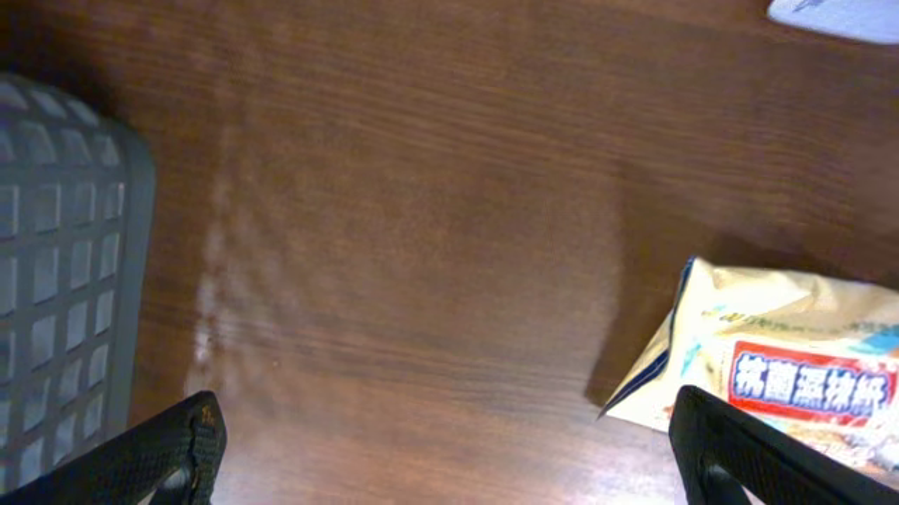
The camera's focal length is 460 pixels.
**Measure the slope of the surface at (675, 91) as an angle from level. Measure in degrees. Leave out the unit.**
0

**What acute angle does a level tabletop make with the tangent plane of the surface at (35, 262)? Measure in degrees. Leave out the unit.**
80

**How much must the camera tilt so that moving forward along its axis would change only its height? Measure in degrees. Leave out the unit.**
10

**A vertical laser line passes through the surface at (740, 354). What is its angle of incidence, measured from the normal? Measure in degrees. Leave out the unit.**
12

